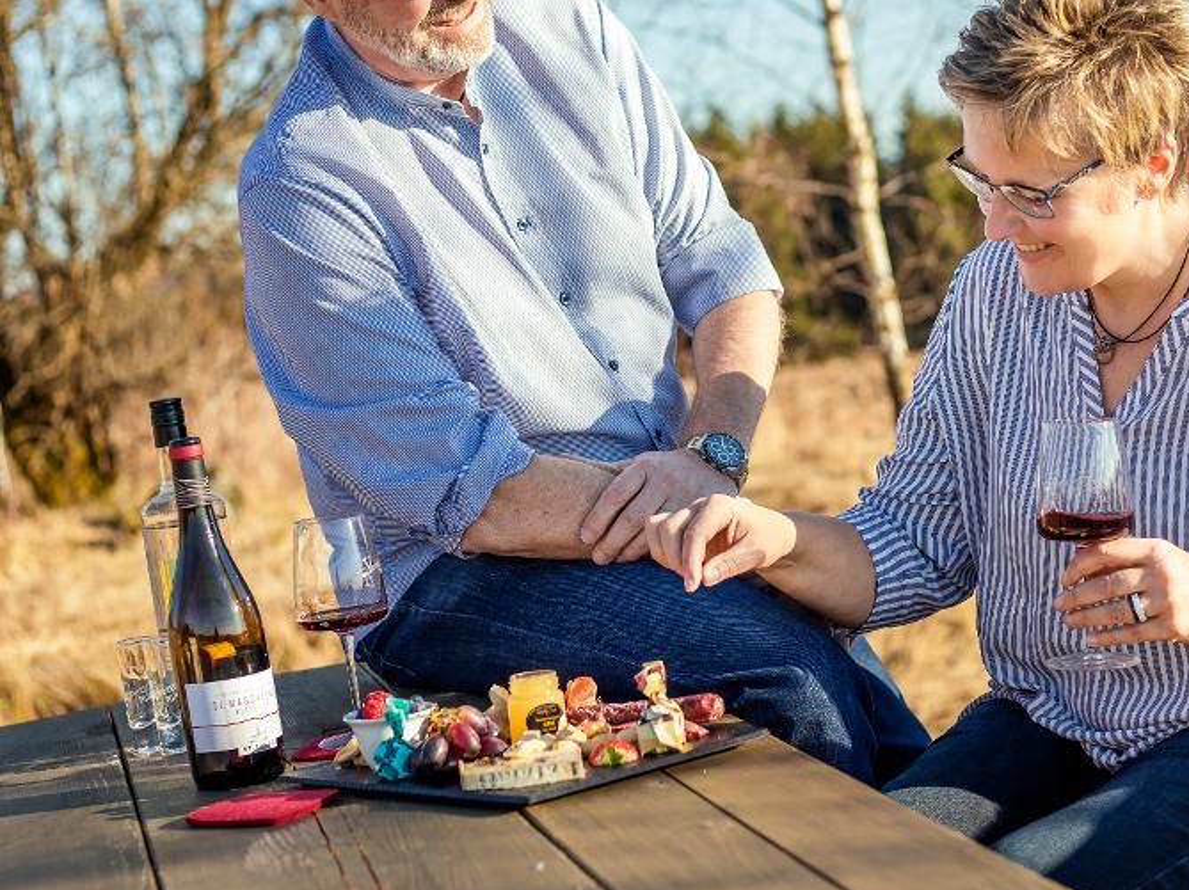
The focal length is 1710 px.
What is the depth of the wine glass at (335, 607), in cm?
224.6
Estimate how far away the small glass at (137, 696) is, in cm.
256.8
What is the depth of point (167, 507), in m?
2.32
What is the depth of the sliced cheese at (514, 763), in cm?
199.2
